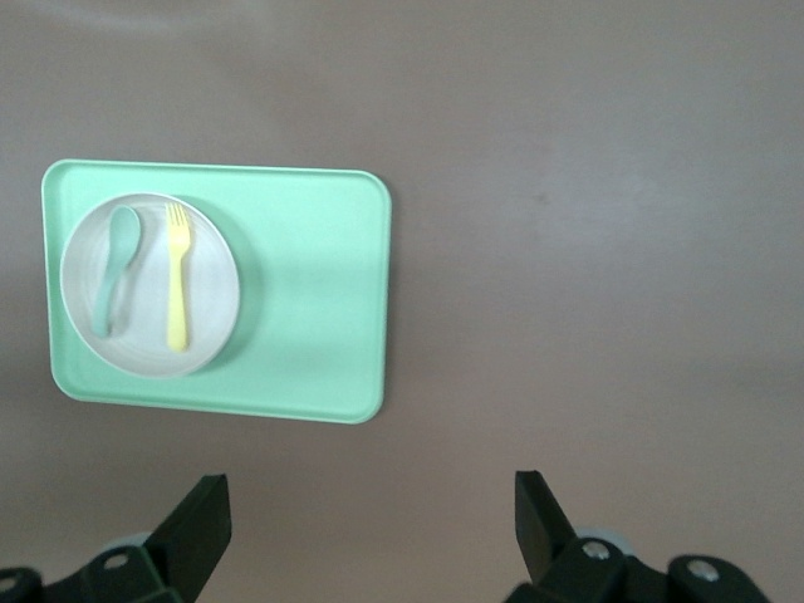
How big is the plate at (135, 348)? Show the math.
Actual size ≈ 20.0 cm
Edges: (150, 194), (150, 376)
Size in pixels = 376 - 194 = 182 px
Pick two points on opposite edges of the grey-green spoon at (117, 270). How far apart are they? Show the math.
Actual size ≈ 14.4 cm
Edges: (105, 336), (129, 208)
Size in pixels = sqrt((129 - 105)^2 + (336 - 208)^2) = 130 px
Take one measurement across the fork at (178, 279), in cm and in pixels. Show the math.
Actual size ≈ 15.9 cm
Edges: (178, 204), (179, 351)
Size in pixels = sqrt((179 - 178)^2 + (351 - 204)^2) = 147 px
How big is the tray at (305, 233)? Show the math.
Actual size ≈ 38.4 cm
Edges: (47, 284), (386, 298)
Size in pixels = sqrt((386 - 47)^2 + (298 - 284)^2) = 339 px
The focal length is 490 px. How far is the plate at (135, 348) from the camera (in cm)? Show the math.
Depth = focal length * actual size / size in pixels = 490 * 20.0 / 182 = 53.8 cm
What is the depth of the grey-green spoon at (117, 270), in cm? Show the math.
Depth = focal length * actual size / size in pixels = 490 * 14.4 / 130 = 54.3 cm
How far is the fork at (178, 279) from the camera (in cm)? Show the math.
Depth = focal length * actual size / size in pixels = 490 * 15.9 / 147 = 53.0 cm
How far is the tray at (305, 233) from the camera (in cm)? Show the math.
Depth = focal length * actual size / size in pixels = 490 * 38.4 / 339 = 55.5 cm
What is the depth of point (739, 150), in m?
0.460
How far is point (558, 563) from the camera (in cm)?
10.3
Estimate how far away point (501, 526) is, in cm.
53.3
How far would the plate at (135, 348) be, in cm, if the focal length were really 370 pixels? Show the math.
Depth = focal length * actual size / size in pixels = 370 * 20.0 / 182 = 40.7 cm
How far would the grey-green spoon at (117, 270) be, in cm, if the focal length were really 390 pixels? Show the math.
Depth = focal length * actual size / size in pixels = 390 * 14.4 / 130 = 43.2 cm
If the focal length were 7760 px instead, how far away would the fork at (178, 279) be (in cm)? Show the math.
Depth = focal length * actual size / size in pixels = 7760 * 15.9 / 147 = 839.3 cm
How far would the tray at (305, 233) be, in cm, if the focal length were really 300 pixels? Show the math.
Depth = focal length * actual size / size in pixels = 300 * 38.4 / 339 = 34.0 cm
